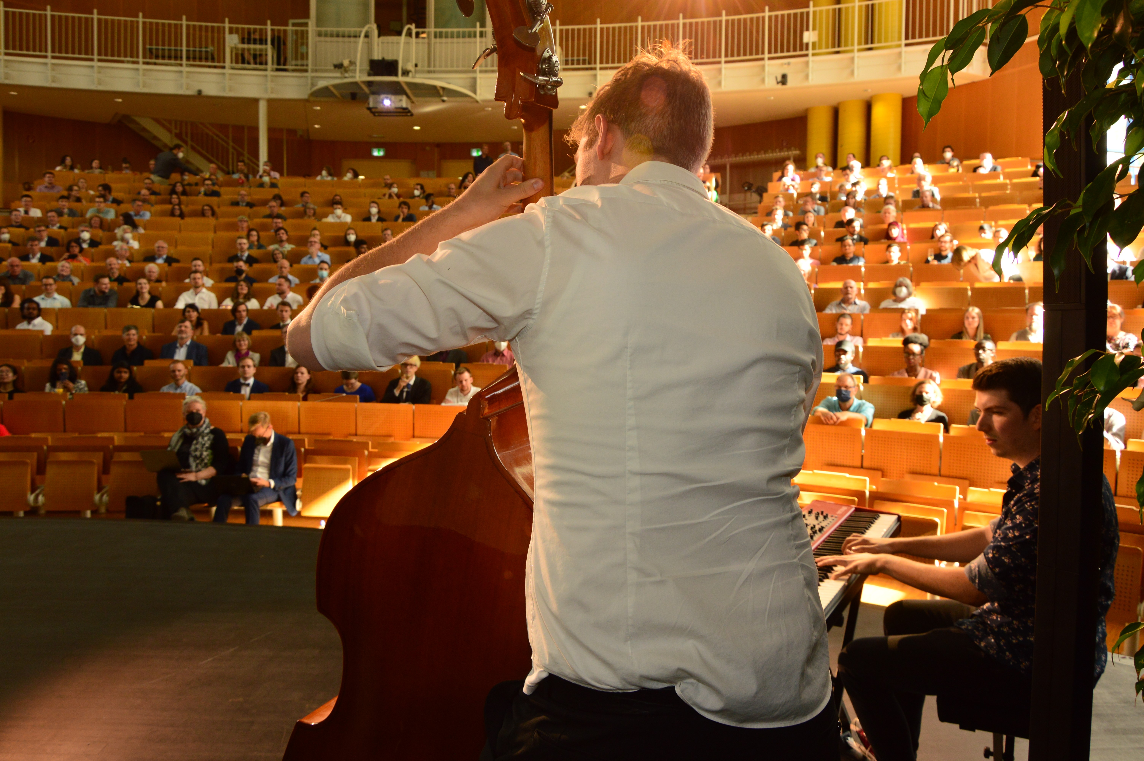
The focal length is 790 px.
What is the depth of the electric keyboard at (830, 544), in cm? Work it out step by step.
Opposite edges: (827, 501), (827, 619)
Real size ~ 31.0 cm
Size in the image = 619 - 501 = 118 px
Depth = focal length * real size / size in the image = 790 * 31.0 / 118 = 207.5 cm
